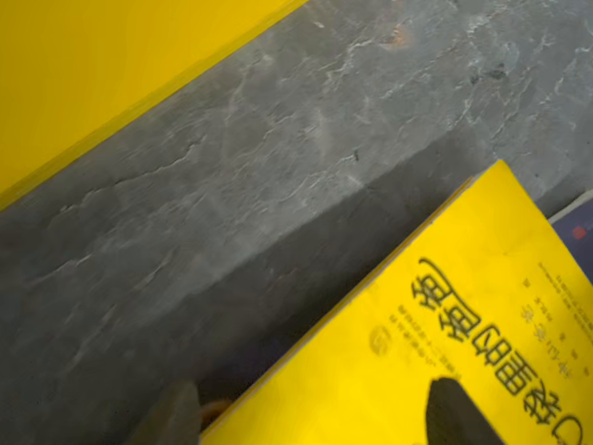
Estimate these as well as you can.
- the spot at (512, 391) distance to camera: 0.19 m
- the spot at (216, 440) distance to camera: 0.15 m
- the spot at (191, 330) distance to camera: 0.20 m
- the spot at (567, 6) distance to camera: 0.29 m
